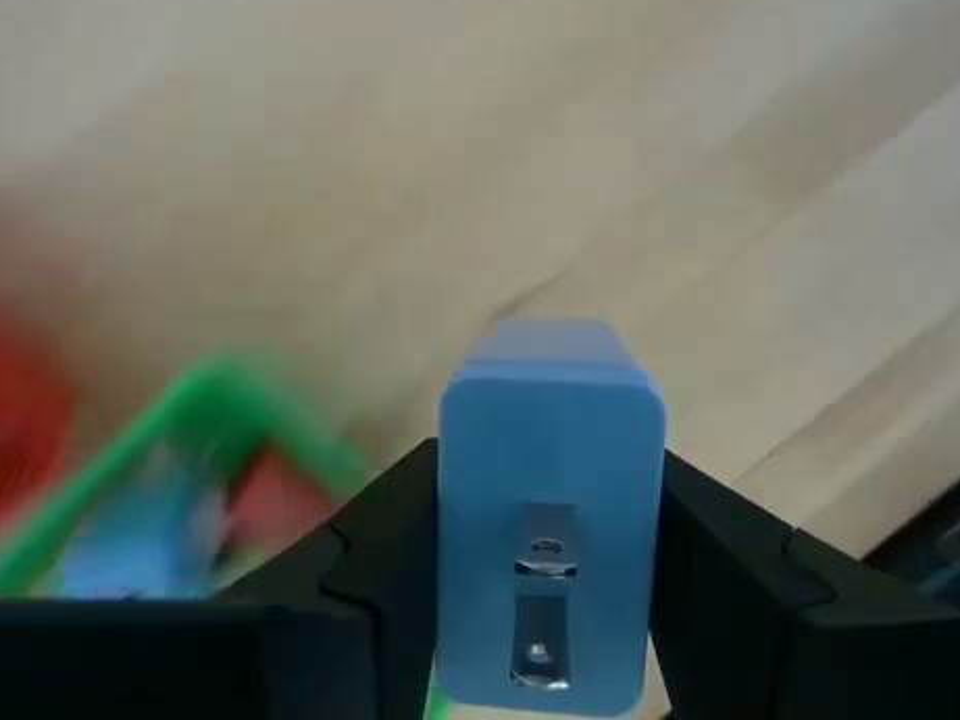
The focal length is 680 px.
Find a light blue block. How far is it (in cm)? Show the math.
Pixel: (550, 463)
Endpoints: (439, 506), (657, 523)
Span in the image = √((657 − 439)² + (523 − 506)²) = 219 px
Physical span ≈ 2.7 cm
Depth = focal length × physical span / span in the image = 680 × 2.7 / 219 = 8.4 cm
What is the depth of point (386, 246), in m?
0.26
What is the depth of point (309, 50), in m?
0.24
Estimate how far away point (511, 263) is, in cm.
27.4
